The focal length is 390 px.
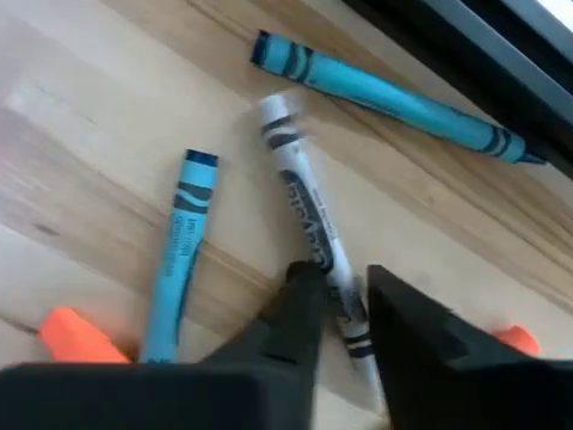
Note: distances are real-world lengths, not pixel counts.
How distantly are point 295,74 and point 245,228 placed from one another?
38mm

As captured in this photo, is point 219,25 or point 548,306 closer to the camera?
point 219,25

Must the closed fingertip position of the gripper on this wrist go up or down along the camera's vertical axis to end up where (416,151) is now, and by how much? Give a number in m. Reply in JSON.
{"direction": "up", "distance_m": 0.037}

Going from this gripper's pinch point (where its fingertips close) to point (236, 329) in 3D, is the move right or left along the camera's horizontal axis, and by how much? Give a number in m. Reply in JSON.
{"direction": "left", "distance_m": 0.029}

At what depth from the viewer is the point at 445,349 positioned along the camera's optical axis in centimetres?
6.0

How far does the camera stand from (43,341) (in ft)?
0.30

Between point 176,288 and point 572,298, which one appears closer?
point 176,288

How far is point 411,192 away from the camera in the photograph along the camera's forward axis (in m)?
0.10

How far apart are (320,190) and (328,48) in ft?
0.12

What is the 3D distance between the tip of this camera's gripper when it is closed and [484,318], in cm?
4.2

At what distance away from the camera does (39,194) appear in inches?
3.50

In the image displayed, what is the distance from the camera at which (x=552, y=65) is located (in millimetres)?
93

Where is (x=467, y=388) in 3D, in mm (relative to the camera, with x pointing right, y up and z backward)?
(24, -23, -49)

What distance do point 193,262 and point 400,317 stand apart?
0.152 ft

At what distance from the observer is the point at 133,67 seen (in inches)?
3.51

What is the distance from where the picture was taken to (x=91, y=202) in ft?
0.30

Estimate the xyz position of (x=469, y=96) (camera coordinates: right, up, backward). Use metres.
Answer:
(0.049, 0.032, -0.101)

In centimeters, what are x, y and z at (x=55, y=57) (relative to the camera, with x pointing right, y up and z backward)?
(-5.0, 3.4, -8.7)

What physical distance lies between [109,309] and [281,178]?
2.01 inches

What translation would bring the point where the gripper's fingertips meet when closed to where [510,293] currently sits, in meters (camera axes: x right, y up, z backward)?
(0.049, -0.003, -0.001)

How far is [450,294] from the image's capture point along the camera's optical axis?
0.11 metres

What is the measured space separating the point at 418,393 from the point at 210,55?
8.3 cm

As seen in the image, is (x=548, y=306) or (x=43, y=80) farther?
(x=548, y=306)

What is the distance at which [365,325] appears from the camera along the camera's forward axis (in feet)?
0.32

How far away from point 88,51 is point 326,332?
8.7 centimetres
